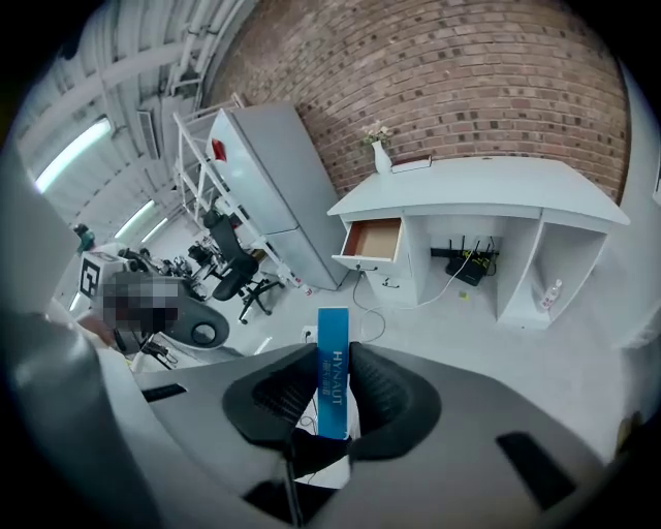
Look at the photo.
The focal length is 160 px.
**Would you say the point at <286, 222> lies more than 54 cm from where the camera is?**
yes

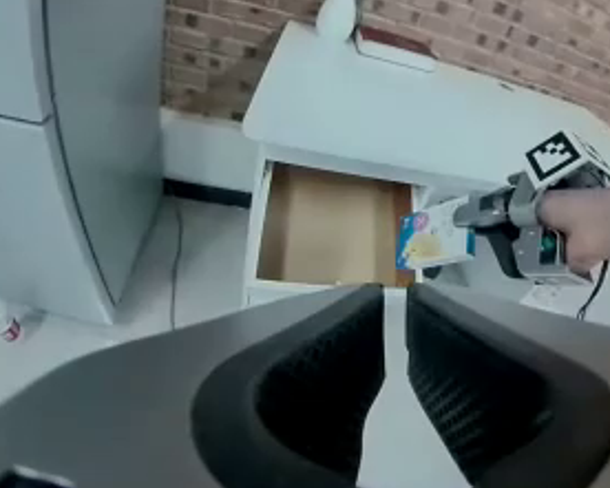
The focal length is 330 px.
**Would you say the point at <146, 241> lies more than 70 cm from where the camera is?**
yes

